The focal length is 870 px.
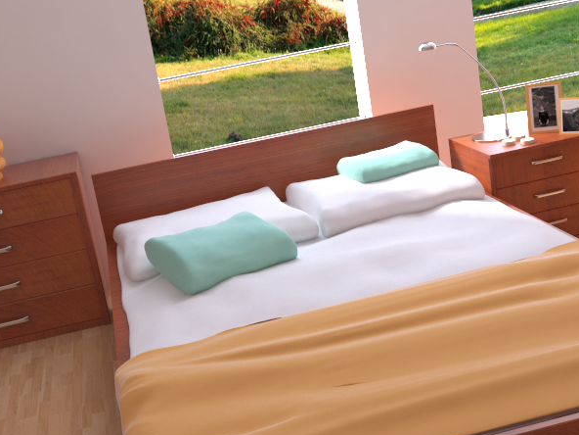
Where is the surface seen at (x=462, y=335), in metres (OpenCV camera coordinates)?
(0.40, 0.28, 2.07)

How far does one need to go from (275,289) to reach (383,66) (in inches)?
61.2

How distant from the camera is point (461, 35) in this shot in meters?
3.83

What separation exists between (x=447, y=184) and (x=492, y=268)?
0.77 metres

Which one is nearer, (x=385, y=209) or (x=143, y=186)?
(x=385, y=209)

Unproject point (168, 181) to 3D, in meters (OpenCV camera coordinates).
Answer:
(-0.48, -0.14, 3.44)

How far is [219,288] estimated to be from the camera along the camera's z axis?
264cm

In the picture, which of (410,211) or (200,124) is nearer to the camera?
(410,211)

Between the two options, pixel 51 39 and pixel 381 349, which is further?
pixel 51 39

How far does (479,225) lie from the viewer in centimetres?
288

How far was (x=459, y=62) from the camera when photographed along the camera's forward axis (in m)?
3.86

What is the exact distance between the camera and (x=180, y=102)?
18.7ft

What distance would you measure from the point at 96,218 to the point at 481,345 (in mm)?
2086

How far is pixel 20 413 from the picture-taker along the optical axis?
275cm

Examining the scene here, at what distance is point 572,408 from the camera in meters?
1.77

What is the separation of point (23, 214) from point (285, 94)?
2.95 meters

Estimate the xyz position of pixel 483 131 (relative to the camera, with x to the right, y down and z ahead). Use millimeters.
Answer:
(791, -351, 3590)

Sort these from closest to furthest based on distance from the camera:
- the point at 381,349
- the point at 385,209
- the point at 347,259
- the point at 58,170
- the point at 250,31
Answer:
the point at 381,349
the point at 347,259
the point at 385,209
the point at 58,170
the point at 250,31

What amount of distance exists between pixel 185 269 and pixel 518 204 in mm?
1378

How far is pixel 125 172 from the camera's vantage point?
134 inches

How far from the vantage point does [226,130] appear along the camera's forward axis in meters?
5.82

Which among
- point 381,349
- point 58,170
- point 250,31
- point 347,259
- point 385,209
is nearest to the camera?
point 381,349

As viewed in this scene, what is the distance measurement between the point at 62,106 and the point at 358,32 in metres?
1.30
